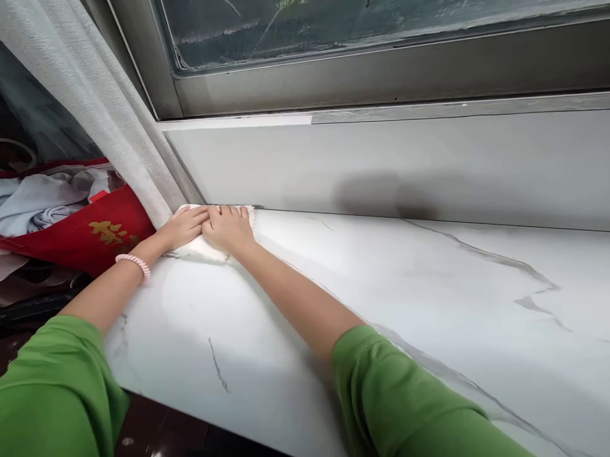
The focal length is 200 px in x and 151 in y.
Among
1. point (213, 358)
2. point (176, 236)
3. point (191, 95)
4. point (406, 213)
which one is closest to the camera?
point (213, 358)

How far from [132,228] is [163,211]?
79mm

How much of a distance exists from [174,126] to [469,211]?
539 mm

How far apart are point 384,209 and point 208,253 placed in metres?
0.35

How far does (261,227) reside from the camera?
39.1 cm

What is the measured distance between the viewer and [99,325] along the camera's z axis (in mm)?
160

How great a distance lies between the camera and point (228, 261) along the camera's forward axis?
30.7 centimetres

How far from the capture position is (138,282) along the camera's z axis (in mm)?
220

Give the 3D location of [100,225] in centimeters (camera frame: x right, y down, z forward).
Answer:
(-31.1, -0.7, 23.1)

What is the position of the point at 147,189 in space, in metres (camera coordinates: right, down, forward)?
(-0.263, -0.096, 0.289)

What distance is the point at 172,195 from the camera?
36.3 centimetres

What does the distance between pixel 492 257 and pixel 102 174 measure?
67.0cm

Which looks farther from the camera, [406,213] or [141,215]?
[406,213]

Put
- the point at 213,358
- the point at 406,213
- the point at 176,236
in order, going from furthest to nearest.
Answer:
the point at 406,213 > the point at 176,236 > the point at 213,358

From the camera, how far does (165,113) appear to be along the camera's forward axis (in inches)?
14.39

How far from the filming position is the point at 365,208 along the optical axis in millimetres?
478

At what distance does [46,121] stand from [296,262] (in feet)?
1.76

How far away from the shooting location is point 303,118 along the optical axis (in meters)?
0.34

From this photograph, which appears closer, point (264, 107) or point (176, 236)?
point (176, 236)

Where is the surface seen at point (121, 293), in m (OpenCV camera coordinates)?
(-0.217, 0.110, 0.187)

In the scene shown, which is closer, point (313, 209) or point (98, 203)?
point (98, 203)

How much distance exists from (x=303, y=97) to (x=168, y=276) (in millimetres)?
460

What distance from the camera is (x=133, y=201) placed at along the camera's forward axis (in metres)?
0.27
